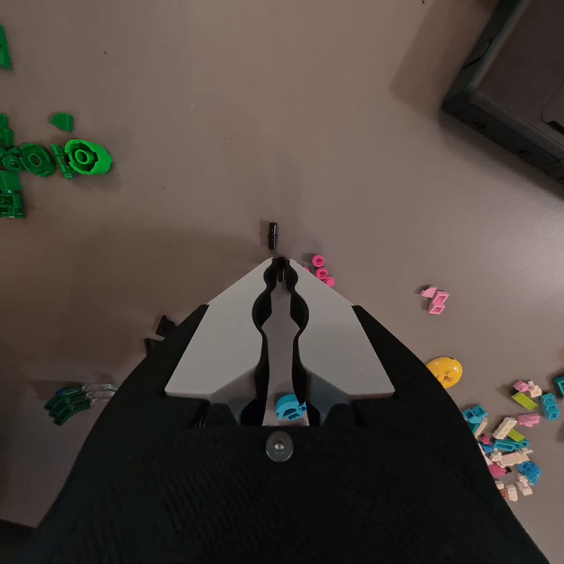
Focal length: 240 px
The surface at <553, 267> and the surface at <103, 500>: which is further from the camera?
surface at <553, 267>
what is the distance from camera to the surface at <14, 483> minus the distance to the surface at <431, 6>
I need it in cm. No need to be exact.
13
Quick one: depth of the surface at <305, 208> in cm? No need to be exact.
14
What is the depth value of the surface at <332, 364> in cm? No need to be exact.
7
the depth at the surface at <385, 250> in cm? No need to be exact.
15
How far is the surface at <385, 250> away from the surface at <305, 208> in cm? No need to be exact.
6
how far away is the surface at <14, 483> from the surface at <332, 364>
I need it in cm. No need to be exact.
37
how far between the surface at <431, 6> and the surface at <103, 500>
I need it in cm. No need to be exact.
20
